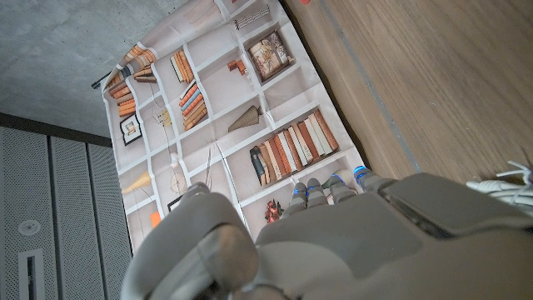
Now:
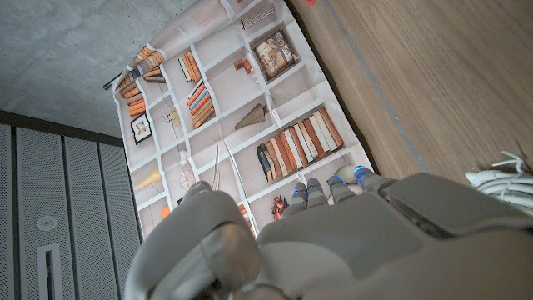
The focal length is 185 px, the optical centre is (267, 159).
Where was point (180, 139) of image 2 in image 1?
[171, 141]
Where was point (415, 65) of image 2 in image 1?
[414, 67]
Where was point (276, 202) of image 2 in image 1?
[270, 207]
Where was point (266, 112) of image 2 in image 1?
[260, 114]
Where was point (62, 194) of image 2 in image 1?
[47, 197]
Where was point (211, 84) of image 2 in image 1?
[204, 85]
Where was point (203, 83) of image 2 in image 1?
[196, 84]
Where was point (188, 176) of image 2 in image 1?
[179, 179]
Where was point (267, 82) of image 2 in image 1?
[261, 83]
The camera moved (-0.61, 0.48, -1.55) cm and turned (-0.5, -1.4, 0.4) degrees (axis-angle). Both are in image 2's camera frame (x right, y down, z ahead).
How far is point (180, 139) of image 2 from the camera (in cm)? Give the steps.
Same point in image 1: (171, 141)
Lens distortion: small
Without the rotation = (171, 141) rotated by (0.5, 1.4, -0.4) degrees = (176, 140)
Disparity in x = 176 − 180 = -4 px, too small to triangulate
Depth ≈ 73.2 cm
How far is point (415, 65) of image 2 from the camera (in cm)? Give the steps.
Same point in image 1: (414, 67)
Lens distortion: small, but non-square pixels can throw off triangulation
Depth ≈ 22.2 cm
